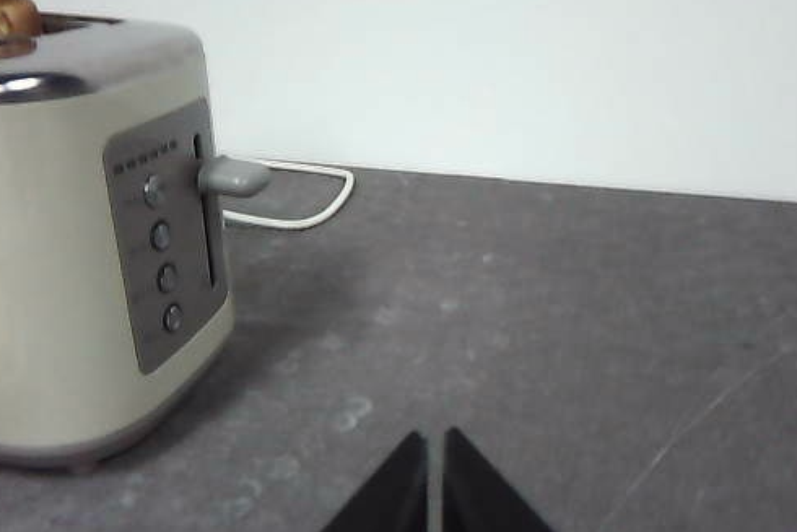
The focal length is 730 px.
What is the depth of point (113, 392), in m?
0.316
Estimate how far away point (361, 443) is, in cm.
35.9
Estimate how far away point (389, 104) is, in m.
0.720
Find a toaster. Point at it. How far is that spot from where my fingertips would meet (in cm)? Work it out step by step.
Where the fingertips would meet: pixel (436, 452), depth ~ 12.3 cm
Toaster: pixel (65, 282), depth ~ 28.6 cm
Ahead = object depth - fingertip depth = 28.6 - 12.3 = 16.3 cm
Right of the fingertips ~ -14.3 cm
Down from the fingertips ~ -2.7 cm
Straight-line distance = sqrt(ahead**2 + right**2 + down**2) = sqrt(16.3**2 + (-14.3)**2 + (-2.7)**2) = 21.9 cm
